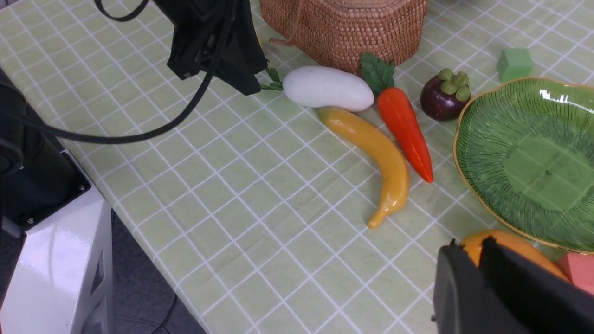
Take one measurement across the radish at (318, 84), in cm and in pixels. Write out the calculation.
Actual size ≈ 5.6 cm
Edge pixels: (316, 108), (321, 66)
Size in the image = √((321 - 316)² + (108 - 66)²) = 42 px
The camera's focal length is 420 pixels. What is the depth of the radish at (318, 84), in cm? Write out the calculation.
Distance from the camera = focal length · actual size / size in the image = 420 · 5.6 / 42 = 56.0 cm
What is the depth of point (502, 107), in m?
0.56
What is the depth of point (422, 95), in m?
0.58
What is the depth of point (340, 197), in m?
0.53
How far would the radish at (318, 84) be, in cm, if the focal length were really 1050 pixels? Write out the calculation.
Distance from the camera = focal length · actual size / size in the image = 1050 · 5.6 / 42 = 140.0 cm
